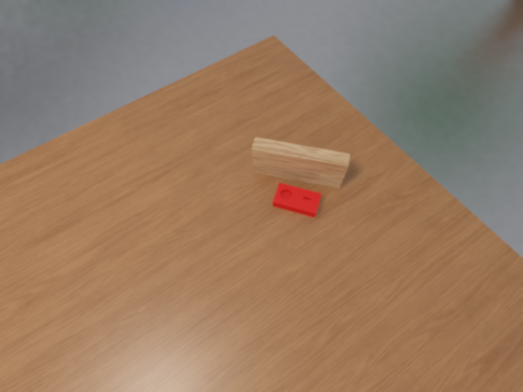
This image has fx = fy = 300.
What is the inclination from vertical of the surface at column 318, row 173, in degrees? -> 0°
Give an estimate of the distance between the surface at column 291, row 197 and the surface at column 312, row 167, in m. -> 0.059 m
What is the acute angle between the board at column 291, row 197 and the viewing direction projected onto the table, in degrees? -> 69°
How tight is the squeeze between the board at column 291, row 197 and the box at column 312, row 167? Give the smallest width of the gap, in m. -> 0.019 m
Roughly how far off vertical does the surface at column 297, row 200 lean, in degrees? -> 90°
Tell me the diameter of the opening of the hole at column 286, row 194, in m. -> 0.019 m
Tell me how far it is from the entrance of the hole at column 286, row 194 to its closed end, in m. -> 0.007 m
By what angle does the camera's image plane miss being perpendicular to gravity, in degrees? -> 27°
